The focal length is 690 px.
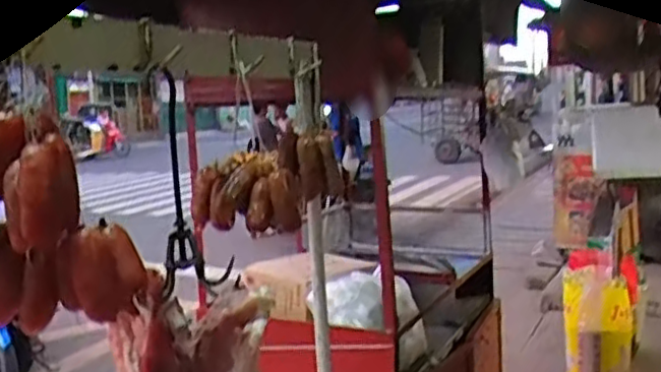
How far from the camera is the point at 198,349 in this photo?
66.0 cm

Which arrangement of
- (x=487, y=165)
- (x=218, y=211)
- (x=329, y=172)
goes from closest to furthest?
(x=218, y=211) → (x=329, y=172) → (x=487, y=165)

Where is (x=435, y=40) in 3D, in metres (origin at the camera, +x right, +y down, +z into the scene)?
(0.335, -0.464, 2.203)

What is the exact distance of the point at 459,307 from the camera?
2156mm

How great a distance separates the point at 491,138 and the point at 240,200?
1587mm

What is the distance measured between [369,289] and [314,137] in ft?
2.846

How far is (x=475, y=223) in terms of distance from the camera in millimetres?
2460

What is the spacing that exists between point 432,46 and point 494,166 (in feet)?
1.548

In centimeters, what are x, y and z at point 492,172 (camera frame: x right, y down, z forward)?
(57.7, -4.9, 246.5)

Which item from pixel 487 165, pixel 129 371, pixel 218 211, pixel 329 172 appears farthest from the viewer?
pixel 487 165

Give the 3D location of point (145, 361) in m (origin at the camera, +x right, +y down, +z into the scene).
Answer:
(-0.171, 0.163, 0.643)

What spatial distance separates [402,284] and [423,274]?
456 millimetres

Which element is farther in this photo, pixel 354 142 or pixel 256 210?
pixel 354 142

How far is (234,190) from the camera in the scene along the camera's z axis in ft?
2.665

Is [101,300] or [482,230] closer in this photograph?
[101,300]

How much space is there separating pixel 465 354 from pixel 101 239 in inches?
69.88

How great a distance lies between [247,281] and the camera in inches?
78.98

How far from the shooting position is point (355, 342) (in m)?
1.579

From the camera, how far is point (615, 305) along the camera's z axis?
271.3 centimetres

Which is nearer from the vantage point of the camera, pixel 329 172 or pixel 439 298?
pixel 329 172

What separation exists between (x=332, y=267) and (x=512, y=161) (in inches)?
28.52

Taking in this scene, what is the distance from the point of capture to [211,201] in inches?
32.41

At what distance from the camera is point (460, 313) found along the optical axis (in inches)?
84.84
